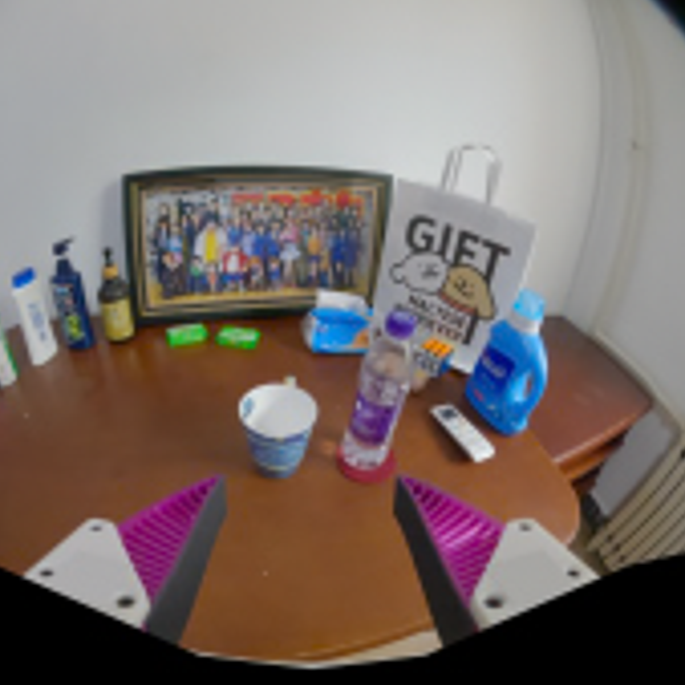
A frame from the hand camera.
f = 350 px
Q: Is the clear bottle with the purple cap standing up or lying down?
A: Standing upright
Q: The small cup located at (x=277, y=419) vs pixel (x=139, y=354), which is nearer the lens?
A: The small cup located at (x=277, y=419).
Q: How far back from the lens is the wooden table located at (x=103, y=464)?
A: 40.3 cm.
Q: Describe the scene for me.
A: A brown wooden table stands against a pale wall, with a framed group photo and a white bag reading GIFT at the back. Various bottles, two small green packets, a patterned cup and a white remote control are set out on it. Two gripper fingers with magenta ribbed inner parts reach in from the bottom of the view.
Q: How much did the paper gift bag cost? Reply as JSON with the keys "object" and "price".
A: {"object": "paper gift bag", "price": "can't tell from the photo"}
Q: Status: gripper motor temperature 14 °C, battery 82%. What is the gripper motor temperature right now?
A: The gripper motor temperature is 14 °C.
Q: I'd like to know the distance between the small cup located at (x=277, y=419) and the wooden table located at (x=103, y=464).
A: 27.3 cm.
